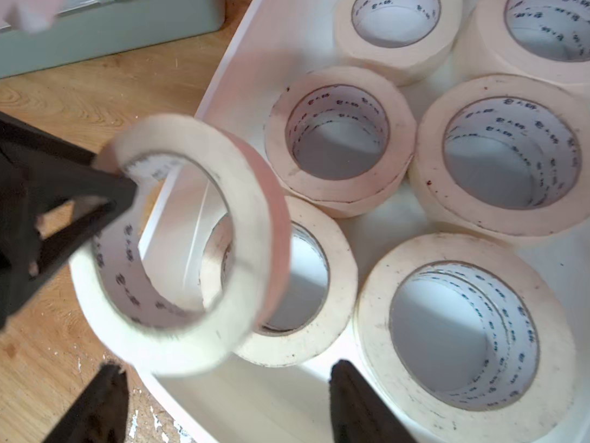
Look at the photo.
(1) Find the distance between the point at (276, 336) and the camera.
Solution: About 26.7 centimeters from the camera.
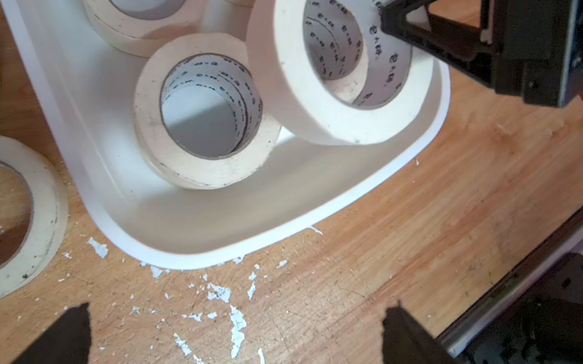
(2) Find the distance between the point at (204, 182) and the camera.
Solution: About 25.0 centimeters from the camera.
